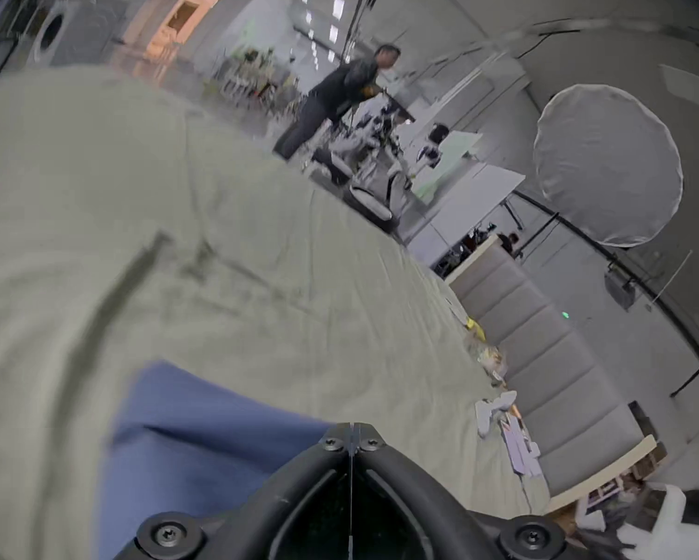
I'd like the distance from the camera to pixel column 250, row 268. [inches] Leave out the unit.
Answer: 14.2
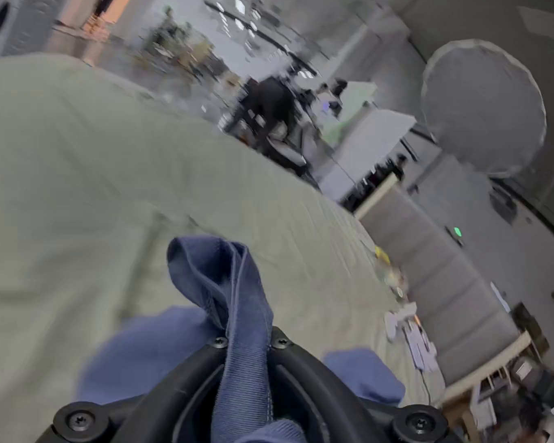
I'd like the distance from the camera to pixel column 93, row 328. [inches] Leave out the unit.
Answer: 6.4
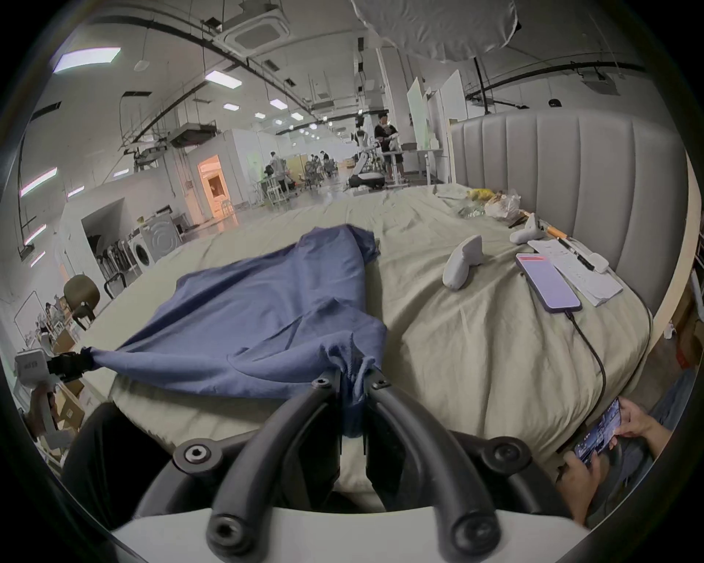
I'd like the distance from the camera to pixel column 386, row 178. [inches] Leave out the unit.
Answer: 156.9
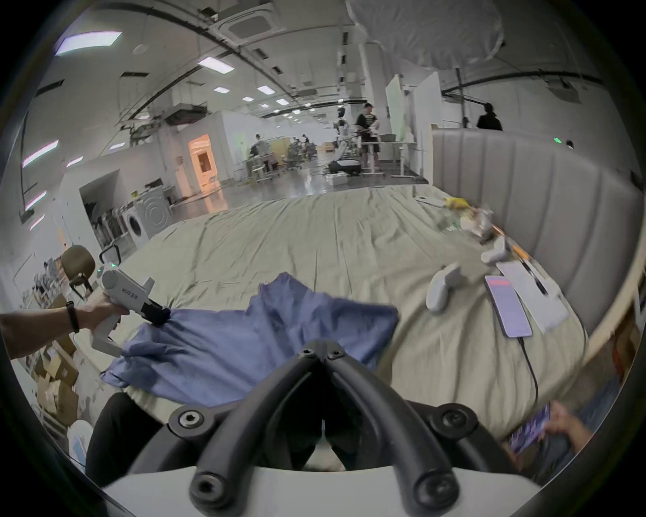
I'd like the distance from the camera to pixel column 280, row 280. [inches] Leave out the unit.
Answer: 17.3
